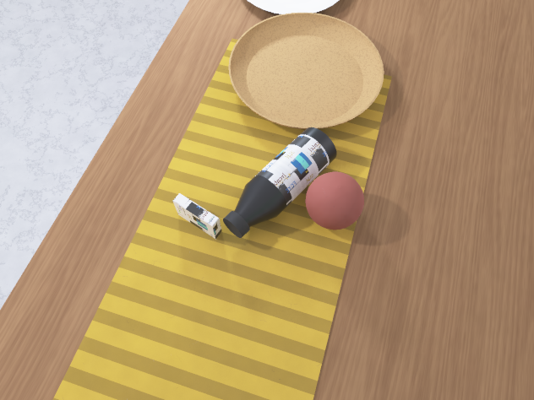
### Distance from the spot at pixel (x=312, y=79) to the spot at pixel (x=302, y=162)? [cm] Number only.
18

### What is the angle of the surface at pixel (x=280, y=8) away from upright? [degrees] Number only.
72

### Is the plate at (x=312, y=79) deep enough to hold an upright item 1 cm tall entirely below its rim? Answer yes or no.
yes

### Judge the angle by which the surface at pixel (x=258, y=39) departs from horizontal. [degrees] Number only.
40

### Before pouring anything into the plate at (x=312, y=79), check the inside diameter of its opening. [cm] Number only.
21

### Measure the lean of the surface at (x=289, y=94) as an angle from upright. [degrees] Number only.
90

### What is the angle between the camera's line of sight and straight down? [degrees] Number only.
27

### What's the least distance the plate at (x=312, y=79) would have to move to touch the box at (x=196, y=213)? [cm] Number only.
15

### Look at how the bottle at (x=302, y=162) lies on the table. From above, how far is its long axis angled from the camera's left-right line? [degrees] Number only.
48

